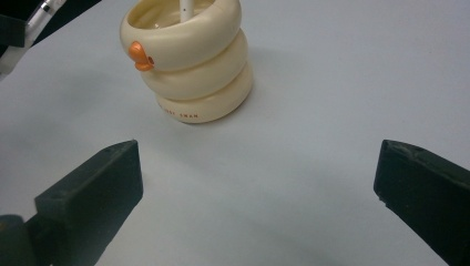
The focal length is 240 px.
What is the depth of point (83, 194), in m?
0.062
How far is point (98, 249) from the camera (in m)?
0.067
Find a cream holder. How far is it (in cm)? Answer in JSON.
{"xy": [188, 54], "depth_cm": 17.2}
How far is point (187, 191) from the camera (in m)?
0.197
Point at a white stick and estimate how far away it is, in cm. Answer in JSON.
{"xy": [186, 11], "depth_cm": 20.6}
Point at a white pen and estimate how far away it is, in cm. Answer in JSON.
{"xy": [37, 22], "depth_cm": 21.6}
